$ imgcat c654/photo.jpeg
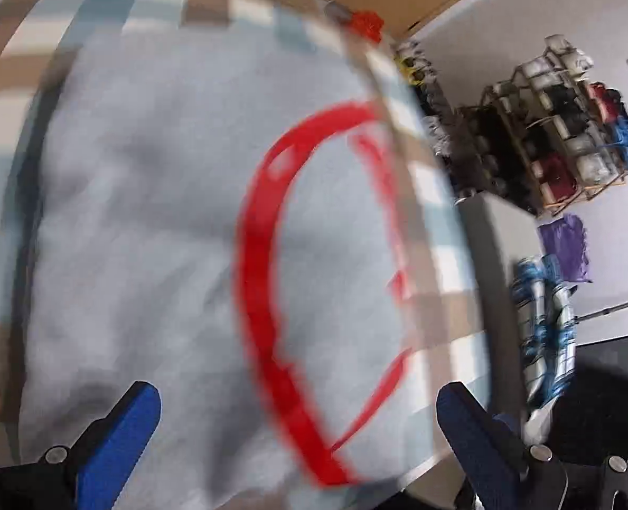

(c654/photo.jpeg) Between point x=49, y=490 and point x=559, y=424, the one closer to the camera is point x=49, y=490.
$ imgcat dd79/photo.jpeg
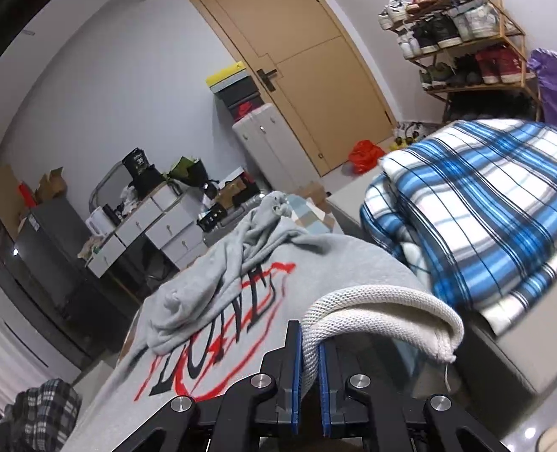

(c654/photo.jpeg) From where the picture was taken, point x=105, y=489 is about 5.8 cm away.
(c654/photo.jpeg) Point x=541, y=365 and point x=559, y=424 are 24.9 cm apart.
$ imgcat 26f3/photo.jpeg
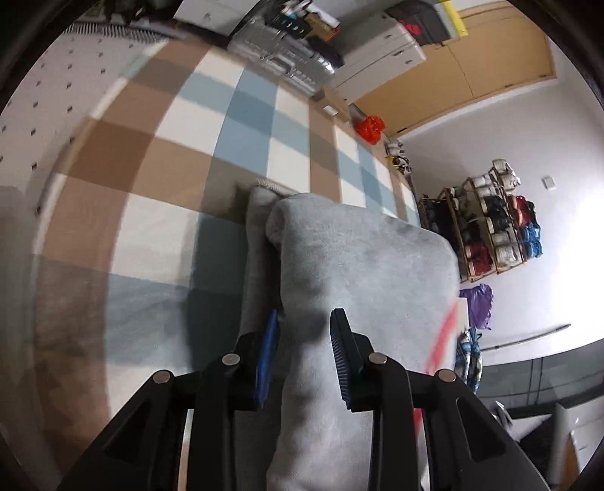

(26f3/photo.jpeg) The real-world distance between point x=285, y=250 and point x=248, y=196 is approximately 8.2 cm.
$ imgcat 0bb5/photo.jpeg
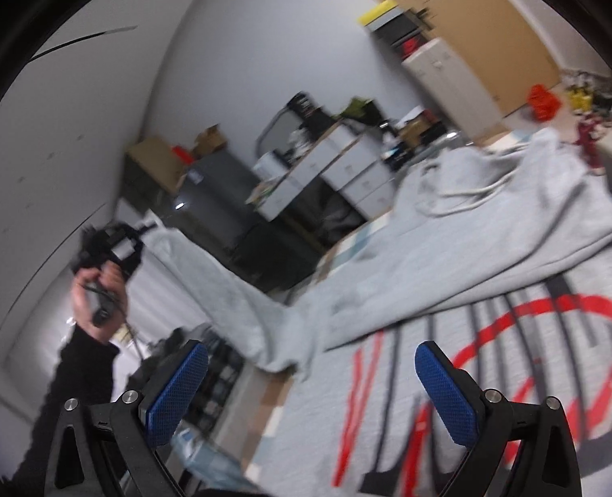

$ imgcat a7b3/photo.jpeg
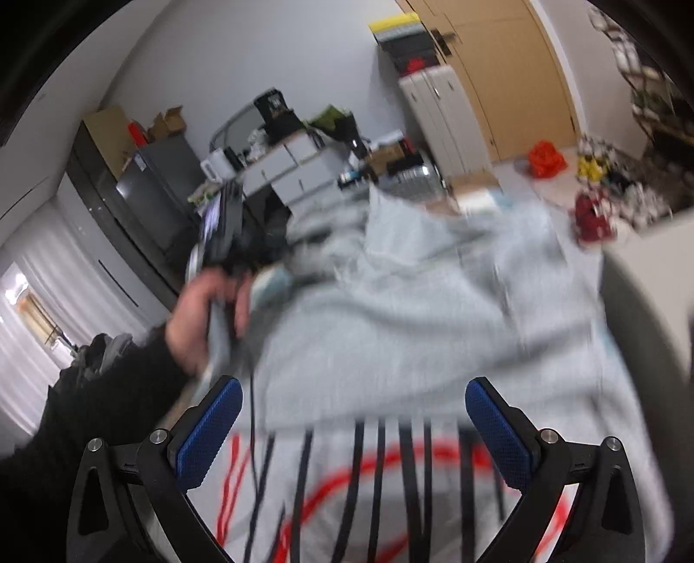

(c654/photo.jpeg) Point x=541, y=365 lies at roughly 42.5 cm from the camera.
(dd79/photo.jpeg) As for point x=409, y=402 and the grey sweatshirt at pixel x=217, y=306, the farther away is the grey sweatshirt at pixel x=217, y=306.
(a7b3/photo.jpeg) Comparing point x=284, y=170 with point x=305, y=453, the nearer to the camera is point x=305, y=453.
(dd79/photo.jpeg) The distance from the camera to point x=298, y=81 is 181.3 cm.
